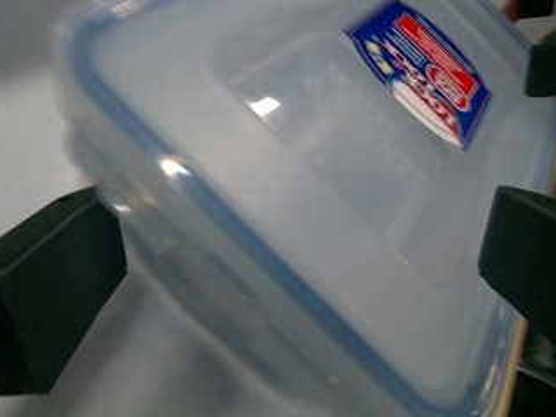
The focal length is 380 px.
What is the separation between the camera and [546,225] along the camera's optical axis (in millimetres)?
77

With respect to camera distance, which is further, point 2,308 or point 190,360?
point 190,360

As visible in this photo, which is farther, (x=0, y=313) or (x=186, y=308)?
(x=186, y=308)

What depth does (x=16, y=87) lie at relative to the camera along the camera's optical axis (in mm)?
133

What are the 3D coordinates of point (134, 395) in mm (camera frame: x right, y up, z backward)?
(-43, -55, -111)

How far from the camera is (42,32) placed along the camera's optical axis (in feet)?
0.480

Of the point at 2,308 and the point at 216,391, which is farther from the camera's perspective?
the point at 216,391

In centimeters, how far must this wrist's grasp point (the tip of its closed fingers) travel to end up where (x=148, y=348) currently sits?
6.6

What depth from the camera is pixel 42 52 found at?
0.469 feet

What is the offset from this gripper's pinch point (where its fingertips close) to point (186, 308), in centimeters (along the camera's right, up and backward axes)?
(-4.0, -3.2, -1.6)

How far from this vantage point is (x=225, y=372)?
4.93 inches

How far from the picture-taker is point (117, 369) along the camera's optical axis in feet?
0.366

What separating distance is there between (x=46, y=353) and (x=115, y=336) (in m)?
0.054

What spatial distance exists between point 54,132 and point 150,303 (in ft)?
0.228

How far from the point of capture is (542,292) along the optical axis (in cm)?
7.8

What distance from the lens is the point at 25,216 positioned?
0.386 ft

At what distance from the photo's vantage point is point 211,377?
4.83 inches

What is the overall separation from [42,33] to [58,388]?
13.0 centimetres

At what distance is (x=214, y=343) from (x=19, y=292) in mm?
79

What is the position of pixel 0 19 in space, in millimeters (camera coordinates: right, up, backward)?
(-105, 71, -141)

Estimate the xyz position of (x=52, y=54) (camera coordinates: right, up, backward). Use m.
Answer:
(-0.087, 0.060, -0.145)

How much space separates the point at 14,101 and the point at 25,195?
0.037 meters

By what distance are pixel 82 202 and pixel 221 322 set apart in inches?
2.57
